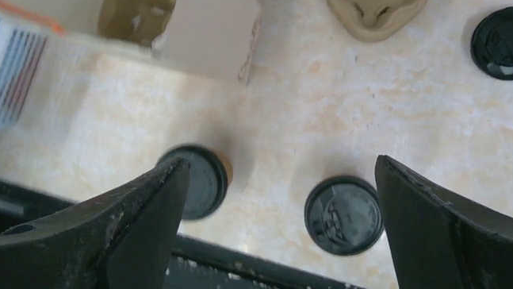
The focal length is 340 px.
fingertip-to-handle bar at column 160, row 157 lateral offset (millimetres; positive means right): not visible
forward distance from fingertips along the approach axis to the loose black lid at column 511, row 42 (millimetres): 270
